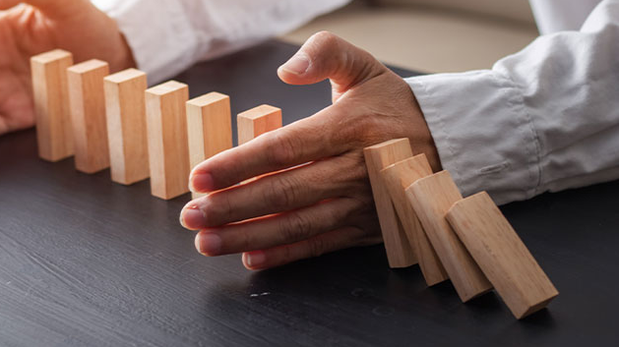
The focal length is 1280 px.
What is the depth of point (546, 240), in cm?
75.1
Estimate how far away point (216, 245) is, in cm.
73.8
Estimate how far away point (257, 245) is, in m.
0.736
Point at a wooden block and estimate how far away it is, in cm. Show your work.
Position in the image: (442, 233)
Edges: (423, 177), (473, 297)
Apparent size = √((473 - 423)² + (297 - 177)²) = 130 px
True size ≈ 7.2 cm
Depth = focal length · true size / apparent size = 1280 · 7.2 / 130 = 70.9 cm
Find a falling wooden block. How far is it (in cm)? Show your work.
Position in the image: (408, 216)
Edges: (400, 161), (433, 284)
Apparent size = √((433 - 400)² + (284 - 161)²) = 127 px
True size ≈ 7.2 cm
Depth = focal length · true size / apparent size = 1280 · 7.2 / 127 = 72.6 cm
